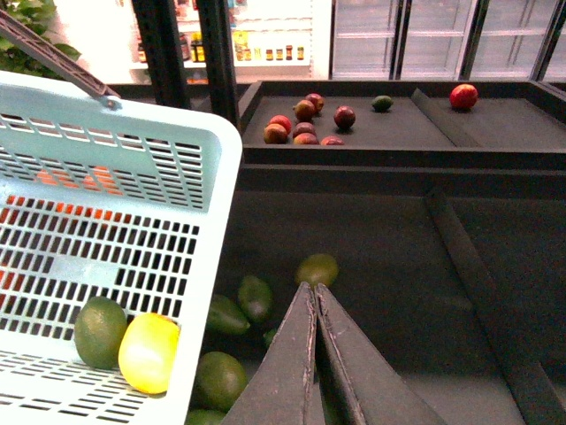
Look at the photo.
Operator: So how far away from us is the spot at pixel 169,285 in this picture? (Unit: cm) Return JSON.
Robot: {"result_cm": 48.2}
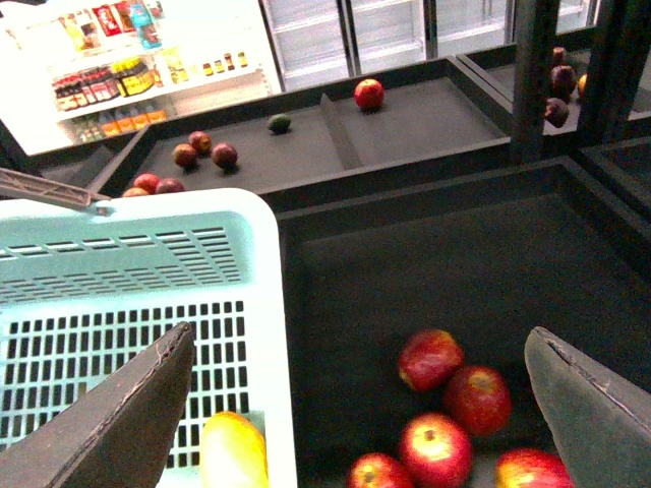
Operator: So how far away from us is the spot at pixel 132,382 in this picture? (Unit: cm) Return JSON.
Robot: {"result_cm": 7.5}
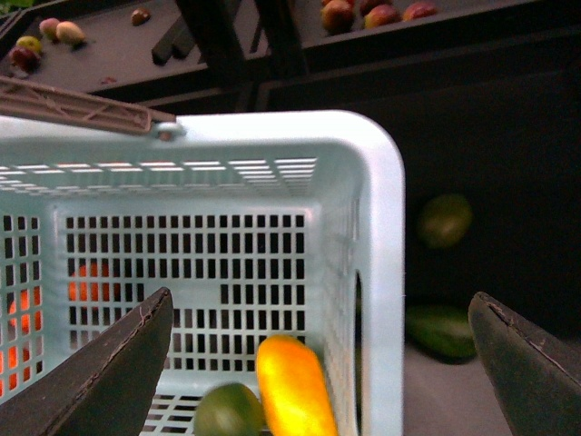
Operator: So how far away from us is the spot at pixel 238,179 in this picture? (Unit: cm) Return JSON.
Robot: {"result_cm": 29.3}
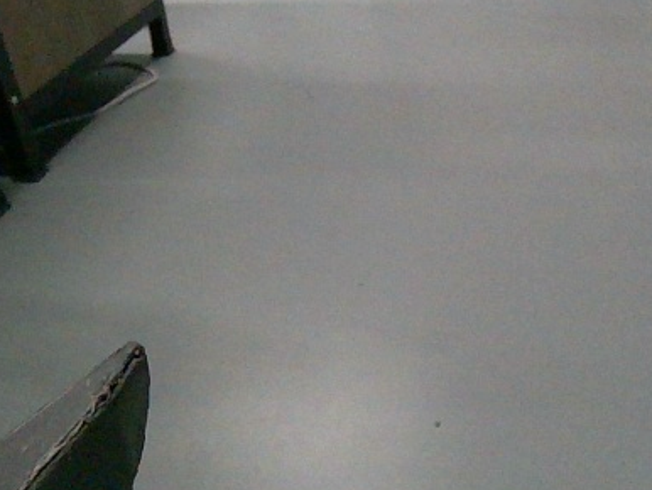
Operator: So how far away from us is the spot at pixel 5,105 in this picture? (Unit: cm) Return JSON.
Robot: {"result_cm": 118.0}
